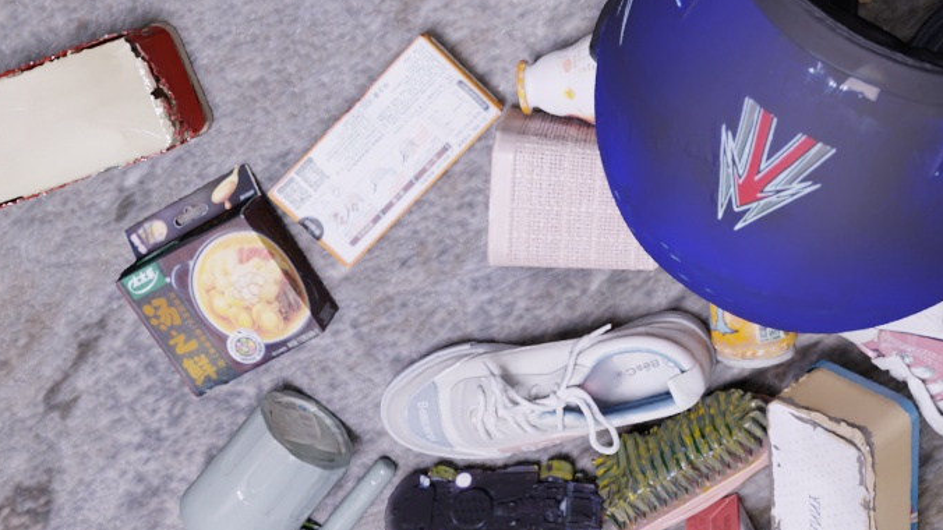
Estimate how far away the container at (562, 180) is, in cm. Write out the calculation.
Edge pixels: (487, 259), (653, 260)
True size across the line of sight ≈ 10.8 cm
Size in the image = √((653 − 487)² + (260 − 259)²) = 166 px
Focal length ≈ 1280 px
Depth = focal length × true size ÷ size in the image = 1280 × 10.8 ÷ 166 = 83.3 cm
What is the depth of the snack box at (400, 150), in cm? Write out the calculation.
Edge pixels: (464, 68), (306, 231)
True size across the line of sight ≈ 15.3 cm
Size in the image = √((464 − 306)² + (231 − 68)²) = 227 px
Depth = focal length × true size ÷ size in the image = 1280 × 15.3 ÷ 227 = 86.3 cm
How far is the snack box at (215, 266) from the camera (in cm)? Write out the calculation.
Edge pixels: (174, 201), (274, 359)
True size across the line of sight ≈ 13.2 cm
Size in the image = √((274 − 174)² + (359 − 201)²) = 187 px
Depth = focal length × true size ÷ size in the image = 1280 × 13.2 ÷ 187 = 90.4 cm
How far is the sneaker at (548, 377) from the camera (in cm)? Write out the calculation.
Edge pixels: (381, 417), (715, 364)
True size across the line of sight ≈ 23.1 cm
Size in the image = √((715 − 381)² + (417 − 364)²) = 338 px
Depth = focal length × true size ÷ size in the image = 1280 × 23.1 ÷ 338 = 87.5 cm
